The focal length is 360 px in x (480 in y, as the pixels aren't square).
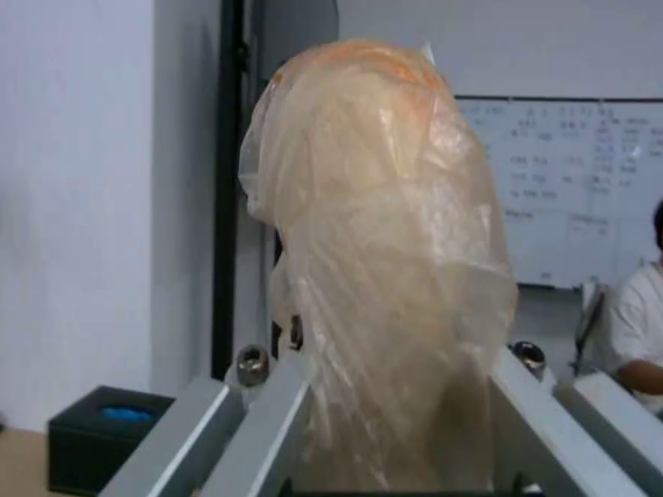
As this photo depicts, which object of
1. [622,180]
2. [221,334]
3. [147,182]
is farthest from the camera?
[622,180]

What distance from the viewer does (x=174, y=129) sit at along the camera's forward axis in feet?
2.497

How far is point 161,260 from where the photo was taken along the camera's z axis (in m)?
0.747

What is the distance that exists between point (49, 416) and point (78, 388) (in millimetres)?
84

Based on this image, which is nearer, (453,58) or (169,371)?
(169,371)

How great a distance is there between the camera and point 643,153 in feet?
7.892

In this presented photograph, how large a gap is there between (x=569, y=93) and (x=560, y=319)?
1.227 m

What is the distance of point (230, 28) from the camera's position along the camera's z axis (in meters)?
0.736

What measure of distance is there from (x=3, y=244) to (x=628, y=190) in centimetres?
317.1

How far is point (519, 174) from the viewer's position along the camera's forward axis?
2500mm

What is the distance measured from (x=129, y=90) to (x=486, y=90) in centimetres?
252.4

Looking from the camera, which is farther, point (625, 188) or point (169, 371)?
point (625, 188)

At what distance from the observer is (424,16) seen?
2636mm

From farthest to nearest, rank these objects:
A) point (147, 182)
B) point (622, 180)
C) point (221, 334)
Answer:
1. point (622, 180)
2. point (221, 334)
3. point (147, 182)

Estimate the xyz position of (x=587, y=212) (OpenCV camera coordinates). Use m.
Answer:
(1.750, -0.182, 2.487)

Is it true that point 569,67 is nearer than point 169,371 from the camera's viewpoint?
No

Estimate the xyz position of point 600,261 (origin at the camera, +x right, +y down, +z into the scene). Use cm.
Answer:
(185.5, 6.8, 250.6)

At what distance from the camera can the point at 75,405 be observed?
653 mm

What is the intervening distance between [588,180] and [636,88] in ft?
1.931

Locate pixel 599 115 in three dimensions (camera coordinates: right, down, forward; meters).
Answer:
(1.777, -0.660, 2.416)

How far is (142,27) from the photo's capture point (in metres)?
0.672

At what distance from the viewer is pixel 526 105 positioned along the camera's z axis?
2456 mm

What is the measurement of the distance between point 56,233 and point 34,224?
50 millimetres
